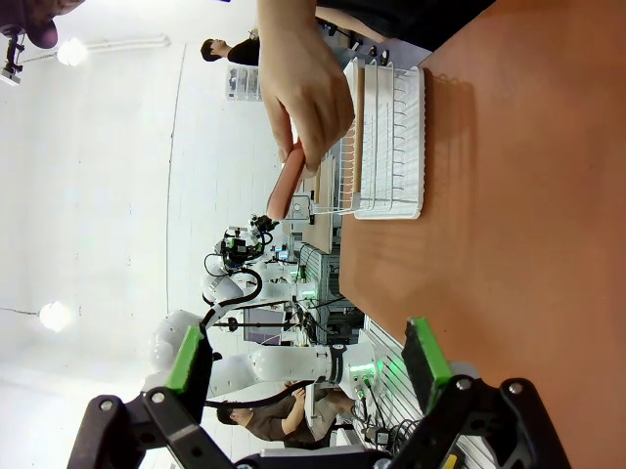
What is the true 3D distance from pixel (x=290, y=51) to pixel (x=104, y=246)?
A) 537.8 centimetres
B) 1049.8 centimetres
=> A
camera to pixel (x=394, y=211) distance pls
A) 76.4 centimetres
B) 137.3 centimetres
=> A
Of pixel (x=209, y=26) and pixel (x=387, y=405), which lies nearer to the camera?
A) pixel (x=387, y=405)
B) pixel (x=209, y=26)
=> A
